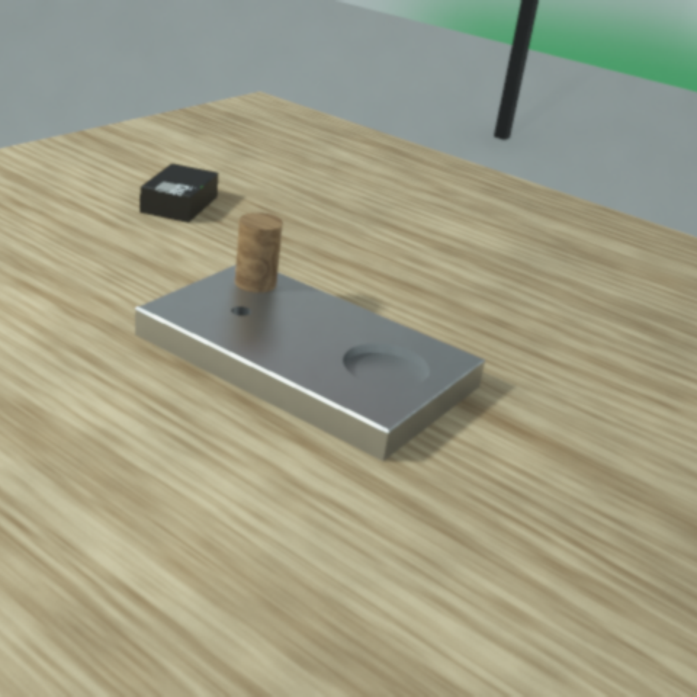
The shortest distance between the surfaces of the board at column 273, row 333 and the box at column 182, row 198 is 91 mm.
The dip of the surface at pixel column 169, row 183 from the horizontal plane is 1 degree.
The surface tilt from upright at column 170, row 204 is 0 degrees.
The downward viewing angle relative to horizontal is 29 degrees.
